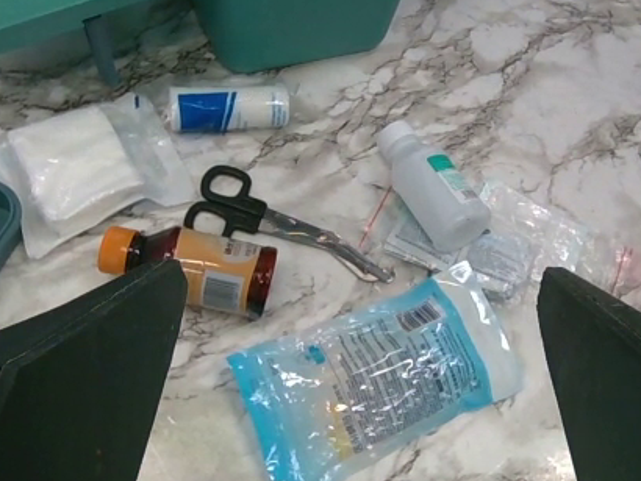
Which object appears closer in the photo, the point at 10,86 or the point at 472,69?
the point at 10,86

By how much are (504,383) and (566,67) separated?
322 millimetres

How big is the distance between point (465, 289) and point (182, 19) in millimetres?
307

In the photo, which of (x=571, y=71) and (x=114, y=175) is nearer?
(x=114, y=175)

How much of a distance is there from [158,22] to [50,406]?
0.445 m

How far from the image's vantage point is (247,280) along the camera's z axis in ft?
1.189

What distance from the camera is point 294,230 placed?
0.426 meters

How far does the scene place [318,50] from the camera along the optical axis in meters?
0.482

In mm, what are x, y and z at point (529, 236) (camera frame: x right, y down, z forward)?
(160, -3, 458)

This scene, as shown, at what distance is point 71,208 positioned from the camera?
38.3 centimetres

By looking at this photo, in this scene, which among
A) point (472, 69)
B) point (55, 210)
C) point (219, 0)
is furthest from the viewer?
point (472, 69)

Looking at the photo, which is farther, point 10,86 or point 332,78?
point 332,78

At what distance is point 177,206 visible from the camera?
0.420 m

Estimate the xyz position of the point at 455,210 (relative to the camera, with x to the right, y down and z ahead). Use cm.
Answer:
(9.0, -2.0, 40.0)

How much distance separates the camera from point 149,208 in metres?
0.416

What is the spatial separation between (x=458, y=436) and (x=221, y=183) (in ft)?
0.759

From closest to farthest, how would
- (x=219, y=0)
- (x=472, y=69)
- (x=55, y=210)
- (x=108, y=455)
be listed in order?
(x=108, y=455), (x=55, y=210), (x=219, y=0), (x=472, y=69)

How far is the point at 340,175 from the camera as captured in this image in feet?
1.493

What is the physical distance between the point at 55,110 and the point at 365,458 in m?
0.311

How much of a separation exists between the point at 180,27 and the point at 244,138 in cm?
11.4

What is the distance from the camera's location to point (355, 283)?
1.379ft

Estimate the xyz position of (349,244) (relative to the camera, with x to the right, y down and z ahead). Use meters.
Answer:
(0.021, 0.002, 0.429)

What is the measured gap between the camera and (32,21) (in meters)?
0.356
